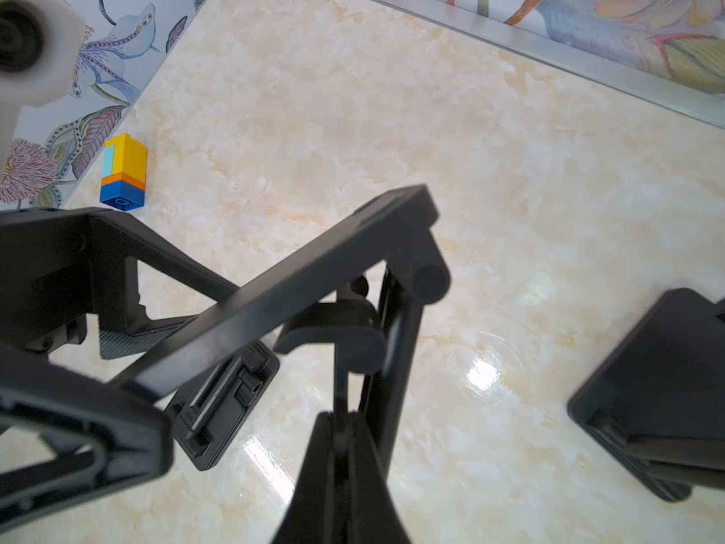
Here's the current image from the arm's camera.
What is the distance between the camera and the surface at 464,21? 12.3 in
How much greater is the camera distance to the coloured brick at 124,172 than to the base plate at 211,419? 2.7 in
From this vantage point, how far off is the surface at 611,123? 10.1 in
